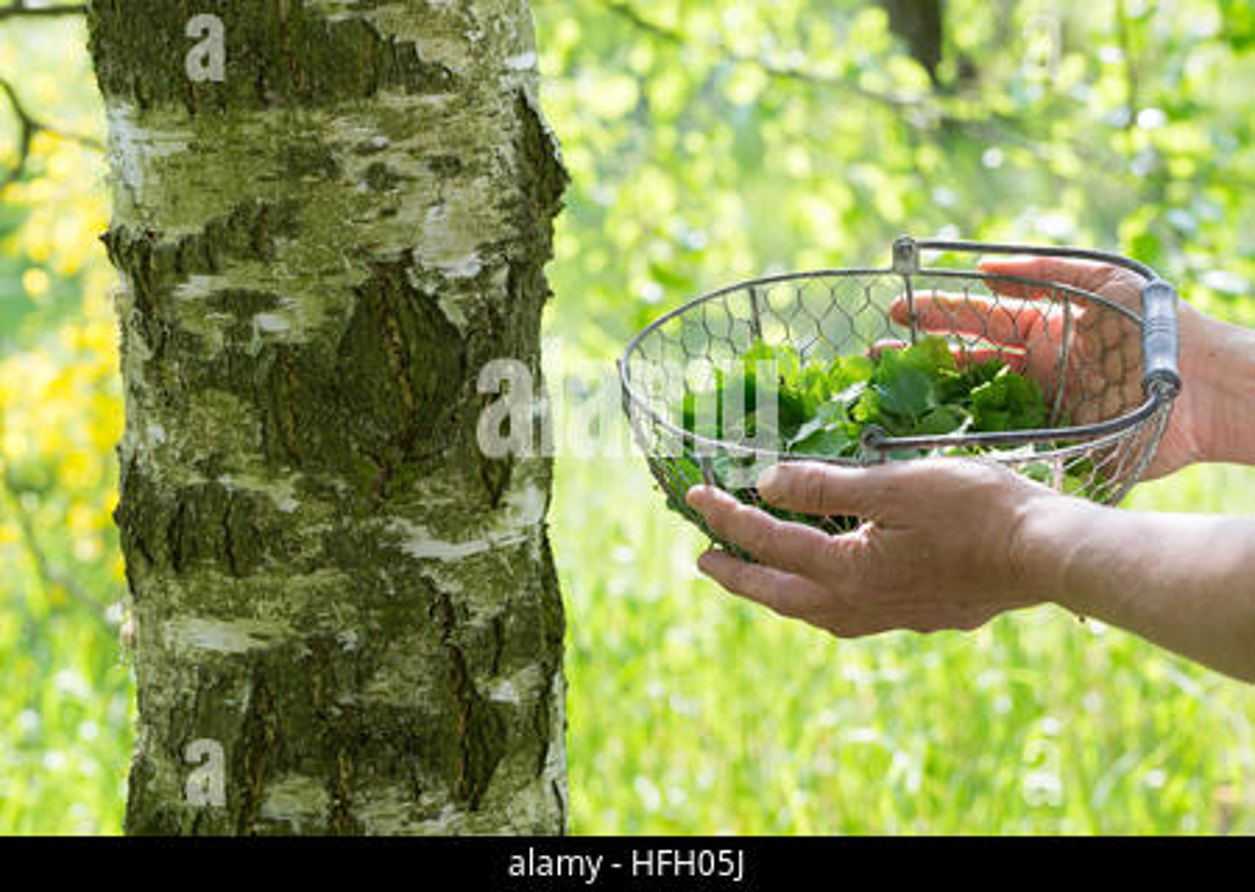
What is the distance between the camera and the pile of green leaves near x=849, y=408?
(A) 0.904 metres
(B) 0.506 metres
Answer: A
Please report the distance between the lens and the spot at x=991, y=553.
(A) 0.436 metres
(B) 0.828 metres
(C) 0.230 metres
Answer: B
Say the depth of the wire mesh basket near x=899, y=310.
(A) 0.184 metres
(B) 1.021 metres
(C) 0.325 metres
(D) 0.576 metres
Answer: B
